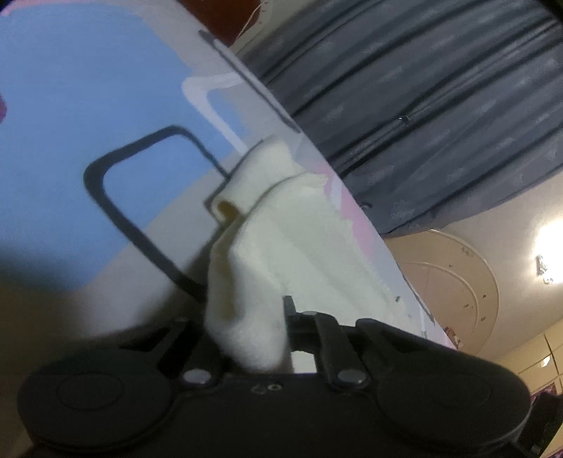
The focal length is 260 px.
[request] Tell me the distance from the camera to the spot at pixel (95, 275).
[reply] 8.8 cm
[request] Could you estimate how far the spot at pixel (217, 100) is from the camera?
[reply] 24.4 cm
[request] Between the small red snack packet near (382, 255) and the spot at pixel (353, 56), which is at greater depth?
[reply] no small red snack packet visible
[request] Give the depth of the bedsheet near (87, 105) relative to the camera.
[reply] 11.4 cm
